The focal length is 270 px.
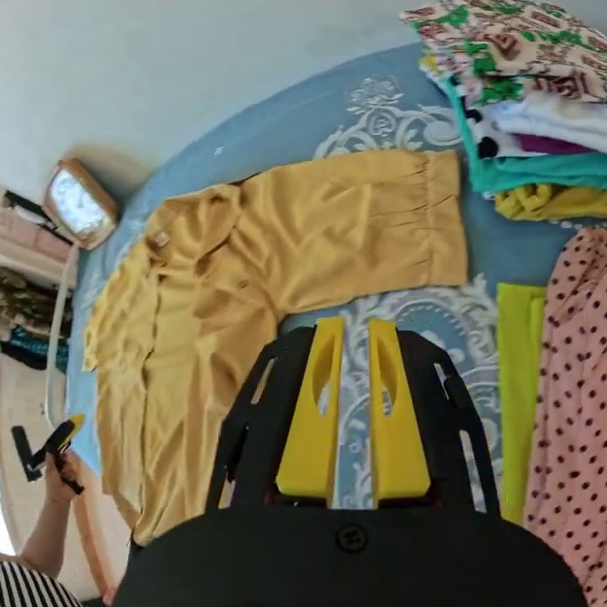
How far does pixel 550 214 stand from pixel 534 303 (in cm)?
10.3

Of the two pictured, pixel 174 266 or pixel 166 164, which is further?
pixel 166 164

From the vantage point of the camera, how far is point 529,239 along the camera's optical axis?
0.753ft

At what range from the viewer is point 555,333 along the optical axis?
0.18 metres

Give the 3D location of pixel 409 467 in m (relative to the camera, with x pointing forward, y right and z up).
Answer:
(0.056, 0.025, -0.041)

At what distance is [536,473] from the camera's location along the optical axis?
154 millimetres

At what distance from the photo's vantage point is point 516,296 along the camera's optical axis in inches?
8.60

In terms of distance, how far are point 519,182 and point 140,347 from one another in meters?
0.75

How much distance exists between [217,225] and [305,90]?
1.250ft

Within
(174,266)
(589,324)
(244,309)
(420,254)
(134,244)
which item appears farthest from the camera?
(134,244)

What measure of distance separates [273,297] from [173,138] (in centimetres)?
76.6

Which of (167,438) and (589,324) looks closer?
(589,324)

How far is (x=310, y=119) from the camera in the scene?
488mm

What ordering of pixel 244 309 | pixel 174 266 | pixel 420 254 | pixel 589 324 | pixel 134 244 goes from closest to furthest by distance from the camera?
pixel 589 324 < pixel 420 254 < pixel 244 309 < pixel 174 266 < pixel 134 244

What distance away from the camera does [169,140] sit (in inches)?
30.25

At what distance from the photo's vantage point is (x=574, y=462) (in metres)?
0.13

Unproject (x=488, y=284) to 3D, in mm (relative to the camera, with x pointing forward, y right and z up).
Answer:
(245, 195, 24)

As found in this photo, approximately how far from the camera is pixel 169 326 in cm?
53.9

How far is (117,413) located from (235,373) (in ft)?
1.57

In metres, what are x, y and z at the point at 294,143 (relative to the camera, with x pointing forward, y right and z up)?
(0.488, -0.028, 0.313)

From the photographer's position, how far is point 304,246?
1.257ft

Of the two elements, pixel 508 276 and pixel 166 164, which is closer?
pixel 508 276

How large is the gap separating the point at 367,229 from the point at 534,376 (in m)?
0.26
